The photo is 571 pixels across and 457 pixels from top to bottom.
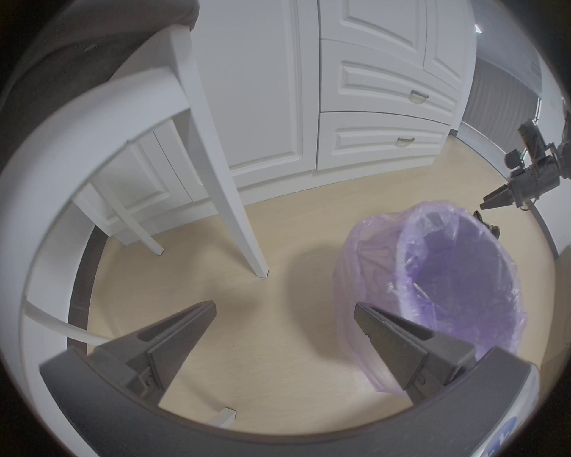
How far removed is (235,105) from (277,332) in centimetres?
49.8

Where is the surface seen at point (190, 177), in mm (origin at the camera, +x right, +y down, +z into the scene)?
(-258, -139, 367)

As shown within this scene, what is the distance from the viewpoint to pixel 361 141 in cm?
43.2

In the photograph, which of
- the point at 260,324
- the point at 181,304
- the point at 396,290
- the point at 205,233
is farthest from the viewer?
the point at 205,233

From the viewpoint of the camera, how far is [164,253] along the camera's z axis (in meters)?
0.424

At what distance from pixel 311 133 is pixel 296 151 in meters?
0.068

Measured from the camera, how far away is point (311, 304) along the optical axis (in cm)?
31.7

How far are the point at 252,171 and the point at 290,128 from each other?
155mm

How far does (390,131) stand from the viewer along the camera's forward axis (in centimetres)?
42.4

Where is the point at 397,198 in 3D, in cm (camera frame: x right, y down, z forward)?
(42.1, -11.5, 49.7)

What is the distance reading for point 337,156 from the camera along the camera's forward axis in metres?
0.459

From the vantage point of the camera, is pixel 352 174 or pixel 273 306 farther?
pixel 352 174

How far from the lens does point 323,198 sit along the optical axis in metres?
0.520

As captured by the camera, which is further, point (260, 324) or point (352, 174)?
point (352, 174)

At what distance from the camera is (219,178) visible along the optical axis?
0.146m

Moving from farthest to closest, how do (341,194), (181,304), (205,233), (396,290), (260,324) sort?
(341,194) > (205,233) > (181,304) > (260,324) > (396,290)

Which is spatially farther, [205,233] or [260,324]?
[205,233]

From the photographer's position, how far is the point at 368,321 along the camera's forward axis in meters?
0.074

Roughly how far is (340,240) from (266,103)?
1.284 feet

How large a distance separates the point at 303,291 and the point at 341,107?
48.0 cm

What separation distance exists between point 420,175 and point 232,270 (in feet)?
3.004

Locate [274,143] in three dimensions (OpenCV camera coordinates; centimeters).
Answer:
(-2.9, -22.6, 37.4)

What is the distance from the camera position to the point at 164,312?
310mm
